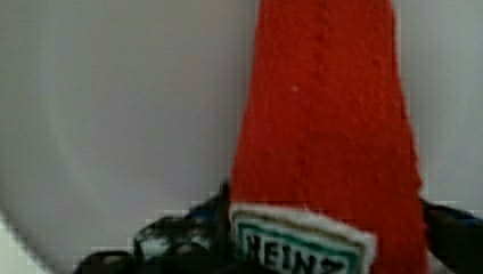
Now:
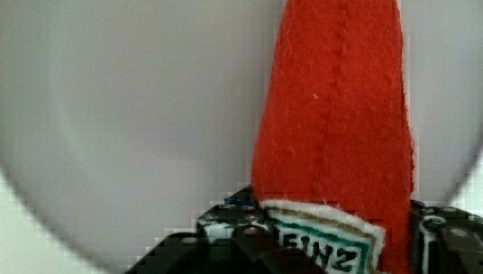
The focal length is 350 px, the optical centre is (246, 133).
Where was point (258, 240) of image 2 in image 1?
on the gripper
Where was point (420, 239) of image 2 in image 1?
on the gripper
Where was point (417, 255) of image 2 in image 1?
on the gripper
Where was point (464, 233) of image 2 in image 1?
on the gripper
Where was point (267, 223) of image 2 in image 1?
on the gripper
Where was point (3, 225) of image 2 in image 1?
out of view
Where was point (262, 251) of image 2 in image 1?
on the gripper
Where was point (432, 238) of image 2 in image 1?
on the gripper
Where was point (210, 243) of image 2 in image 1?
on the gripper
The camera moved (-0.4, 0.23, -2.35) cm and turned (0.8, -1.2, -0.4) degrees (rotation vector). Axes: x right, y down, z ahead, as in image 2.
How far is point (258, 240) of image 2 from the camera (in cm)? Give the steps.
In image 1: it moves with the camera, so can't triangulate
Depth by eye ≈ 10.4 cm
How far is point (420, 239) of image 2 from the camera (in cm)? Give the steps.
In image 1: it moves with the camera, so can't triangulate
Depth by eye ≈ 12.5 cm
